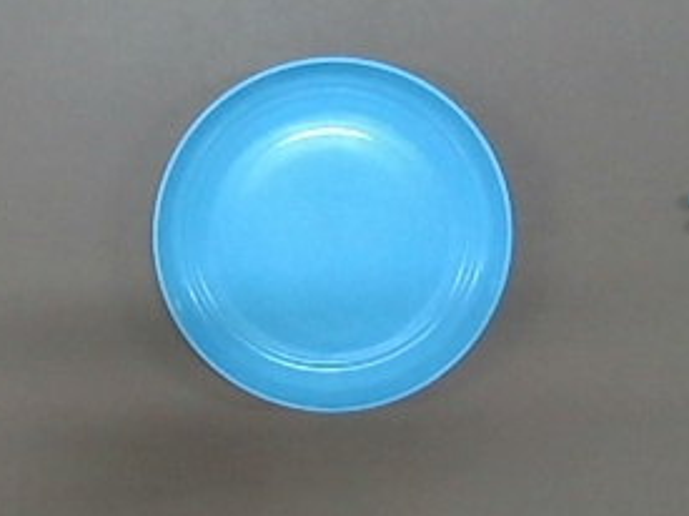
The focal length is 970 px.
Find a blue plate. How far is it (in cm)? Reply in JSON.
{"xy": [334, 221], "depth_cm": 55.2}
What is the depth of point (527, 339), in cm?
56.9
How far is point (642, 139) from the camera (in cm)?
55.4
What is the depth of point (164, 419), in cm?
57.5
